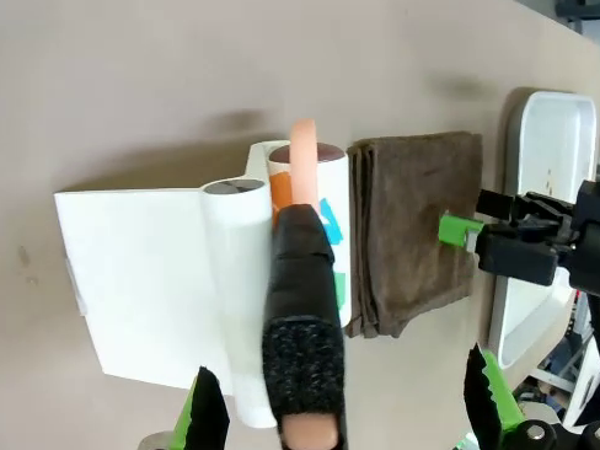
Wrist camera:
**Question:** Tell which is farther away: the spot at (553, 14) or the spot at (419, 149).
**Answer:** The spot at (553, 14) is farther.

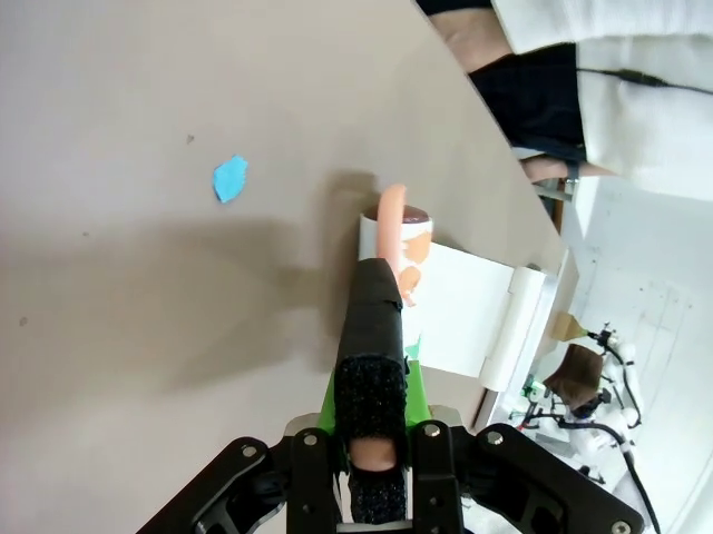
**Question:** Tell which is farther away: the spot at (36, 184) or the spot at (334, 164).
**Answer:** The spot at (334, 164) is farther.

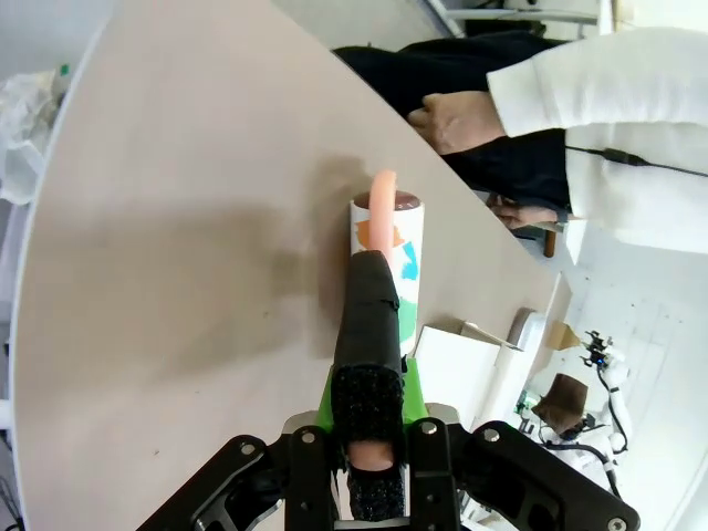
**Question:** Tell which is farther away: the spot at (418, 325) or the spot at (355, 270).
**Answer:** The spot at (418, 325) is farther.

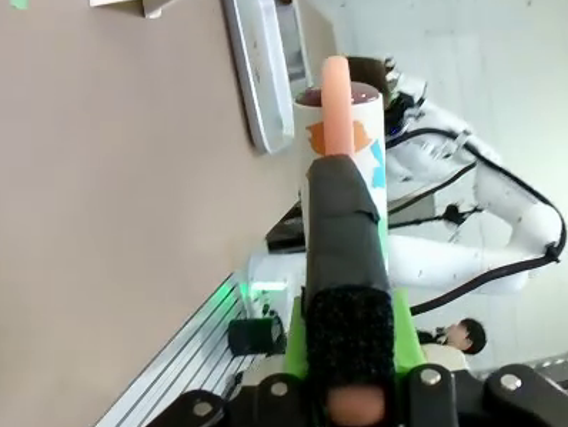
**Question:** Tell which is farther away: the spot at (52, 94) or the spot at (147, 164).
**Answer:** The spot at (147, 164) is farther.

